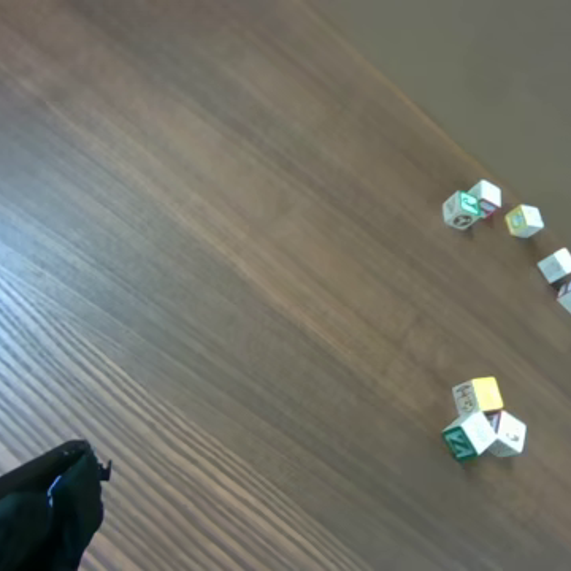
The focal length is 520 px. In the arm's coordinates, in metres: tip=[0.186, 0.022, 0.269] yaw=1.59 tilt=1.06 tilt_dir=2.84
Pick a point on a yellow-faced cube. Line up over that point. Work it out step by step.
Yellow-faced cube: pixel (475, 394)
Spot straight below the gripper: (123, 542)
Offset right in the image ~ 0.271 m
Offset up in the image ~ 0.130 m
Image right, in the arm's axes = (cos(yaw), sin(yaw)) = (cos(1.59), sin(1.59)) = (-0.019, 1.000)
Image up, in the arm's axes = (-sin(yaw), cos(yaw)) = (-1.000, -0.019)
Move = offset right * image right + offset up * image up = 0.271 * (-0.019, 1.000) + 0.130 * (-1.000, -0.019) = (-0.135, 0.269) m
Target = tip + move = (0.186, 0.022) + (-0.135, 0.269) = (0.051, 0.291) m
Length of the move = sqrt((-0.135)**2 + 0.269**2) = 0.301 m
Lined up already (within 0.02 m)? 0.301 >= 0.02, so no
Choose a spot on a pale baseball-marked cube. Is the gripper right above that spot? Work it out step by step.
Pale baseball-marked cube: pixel (468, 435)
Spot straight below the gripper: (123, 542)
Offset right in the image ~ 0.258 m
Offset up in the image ~ 0.091 m
Image right, in the arm's axes = (cos(yaw), sin(yaw)) = (cos(1.59), sin(1.59)) = (-0.019, 1.000)
Image up, in the arm's axes = (-sin(yaw), cos(yaw)) = (-1.000, -0.019)
Move = offset right * image right + offset up * image up = 0.258 * (-0.019, 1.000) + 0.091 * (-1.000, -0.019) = (-0.096, 0.256) m
Target = tip + move = (0.186, 0.022) + (-0.096, 0.256) = (0.090, 0.278) m
Length of the move = sqrt((-0.096)**2 + 0.256**2) = 0.273 m
Lined up (within 0.02 m)? 0.273 >= 0.02, so no
